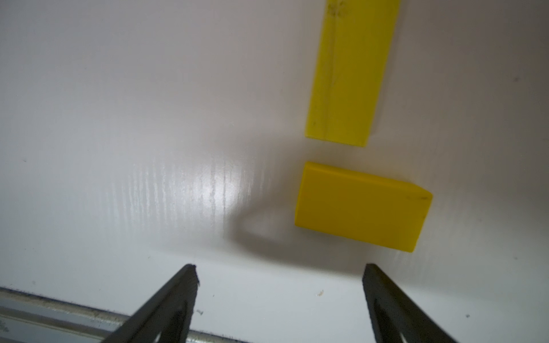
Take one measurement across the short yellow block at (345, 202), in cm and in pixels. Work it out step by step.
Physical size: about 6.2 cm
Edge pixels: (298, 192), (424, 221)
Apparent size = sqrt((424 - 298)^2 + (221 - 192)^2) = 129 px
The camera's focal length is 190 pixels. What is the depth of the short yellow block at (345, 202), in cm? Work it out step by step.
Depth = focal length * physical size / apparent size = 190 * 6.2 / 129 = 9.1 cm
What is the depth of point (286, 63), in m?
0.096
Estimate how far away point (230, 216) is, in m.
0.117
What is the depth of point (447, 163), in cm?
10.2
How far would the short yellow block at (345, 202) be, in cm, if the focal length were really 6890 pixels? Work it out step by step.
Depth = focal length * physical size / apparent size = 6890 * 6.2 / 129 = 331.1 cm
